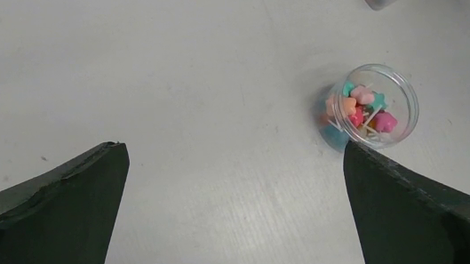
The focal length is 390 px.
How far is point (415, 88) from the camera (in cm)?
45.7
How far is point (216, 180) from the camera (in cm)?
38.0
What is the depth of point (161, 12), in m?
0.43
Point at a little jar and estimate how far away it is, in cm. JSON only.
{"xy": [366, 108], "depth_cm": 39.8}
